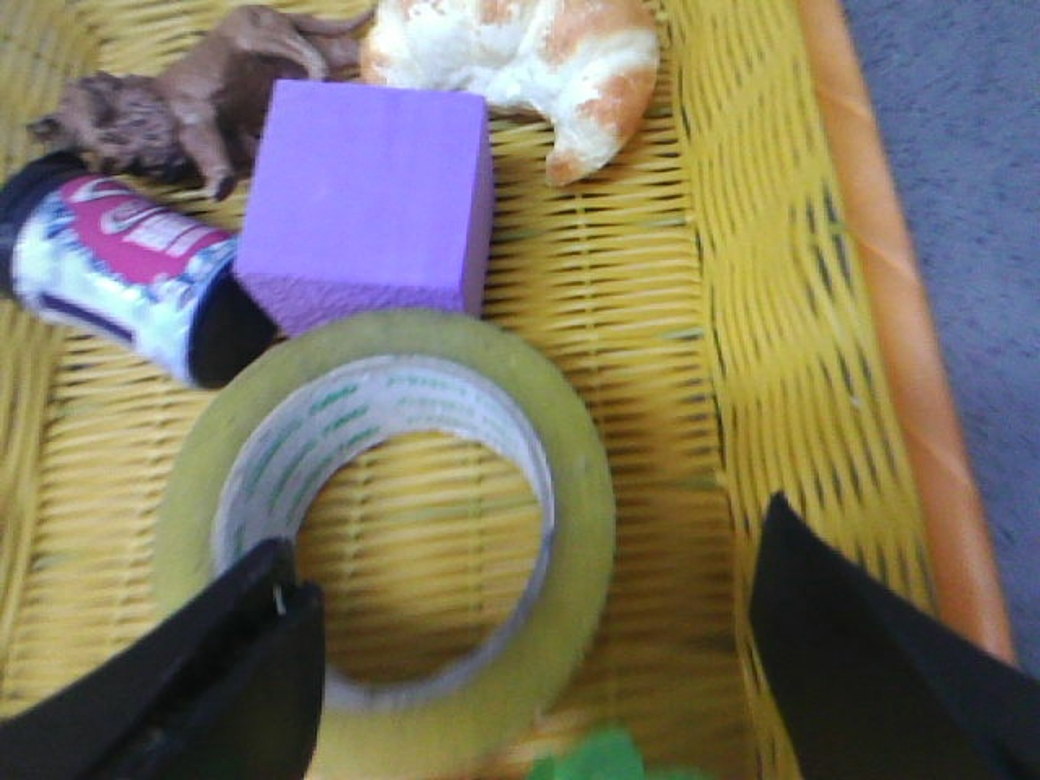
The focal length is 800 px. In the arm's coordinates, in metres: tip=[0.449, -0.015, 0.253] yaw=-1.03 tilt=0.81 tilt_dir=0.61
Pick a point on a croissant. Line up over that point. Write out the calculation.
Croissant: pixel (569, 60)
Spot straight below the gripper: (563, 652)
Gap right in the picture: about 0.010 m
Gap up in the picture: about 0.180 m
Picture right, in the arm's axes = (cos(yaw), sin(yaw)) = (cos(-1.03), sin(-1.03)) = (0.515, -0.857)
Picture up, in the arm's axes = (-sin(yaw), cos(yaw)) = (0.857, 0.515)
Move = gap right * picture right + gap up * picture up = 0.010 * (0.515, -0.857) + 0.180 * (0.857, 0.515) = (0.159, 0.084) m
Target = tip + move = (0.449, -0.015) + (0.159, 0.084) = (0.608, 0.069) m
Distance to move = sqrt(0.159^2 + 0.084^2) = 0.180 m
Lined up before the move (within 0.02 m)? 0.180 >= 0.02, so no
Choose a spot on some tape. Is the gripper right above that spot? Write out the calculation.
Tape: pixel (374, 377)
Spot straight below the gripper: (563, 652)
Gap right in the picture: about -0.049 m
Gap up in the picture: about 0.072 m
Picture right, in the arm's axes = (cos(yaw), sin(yaw)) = (cos(-1.03), sin(-1.03)) = (0.515, -0.857)
Picture up, in the arm's axes = (-sin(yaw), cos(yaw)) = (0.857, 0.515)
Move = gap right * picture right + gap up * picture up = -0.049 * (0.515, -0.857) + 0.072 * (0.857, 0.515) = (0.036, 0.079) m
Target = tip + move = (0.449, -0.015) + (0.036, 0.079) = (0.485, 0.064) m
Distance to move = sqrt(0.036^2 + 0.079^2) = 0.087 m
Lined up (within 0.02 m)? 0.087 >= 0.02, so no
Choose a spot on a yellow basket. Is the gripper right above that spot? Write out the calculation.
Yellow basket: pixel (720, 288)
Spot straight below the gripper: (563, 652)
Gap right in the picture: about 0.053 m
Gap up in the picture: about 0.111 m
Picture right, in the arm's axes = (cos(yaw), sin(yaw)) = (cos(-1.03), sin(-1.03)) = (0.515, -0.857)
Picture up, in the arm's axes = (-sin(yaw), cos(yaw)) = (0.857, 0.515)
Move = gap right * picture right + gap up * picture up = 0.053 * (0.515, -0.857) + 0.111 * (0.857, 0.515) = (0.122, 0.012) m
Target = tip + move = (0.449, -0.015) + (0.122, 0.012) = (0.571, -0.003) m
Distance to move = sqrt(0.122^2 + 0.012^2) = 0.123 m
Lined up (within 0.02 m)? 0.123 >= 0.02, so no
